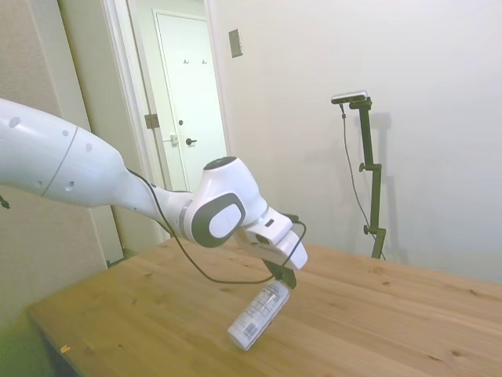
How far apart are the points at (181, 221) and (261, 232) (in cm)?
15.4
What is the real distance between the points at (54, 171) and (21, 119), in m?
0.070
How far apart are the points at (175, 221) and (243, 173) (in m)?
0.159
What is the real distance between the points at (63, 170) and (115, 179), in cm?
7.1
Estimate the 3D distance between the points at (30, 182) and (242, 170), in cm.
33.0
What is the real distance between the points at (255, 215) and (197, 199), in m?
0.122
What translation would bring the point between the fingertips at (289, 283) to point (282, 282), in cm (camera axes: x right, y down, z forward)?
-1.5, -0.3, 0.3
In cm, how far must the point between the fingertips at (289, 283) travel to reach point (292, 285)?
2.3
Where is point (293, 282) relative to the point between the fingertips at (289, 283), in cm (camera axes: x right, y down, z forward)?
0.8, -1.0, -2.0
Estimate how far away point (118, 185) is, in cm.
47.2
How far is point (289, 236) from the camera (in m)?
0.607
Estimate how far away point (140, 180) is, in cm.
57.9
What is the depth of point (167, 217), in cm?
61.6
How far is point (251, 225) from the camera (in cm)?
61.4
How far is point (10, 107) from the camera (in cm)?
37.6
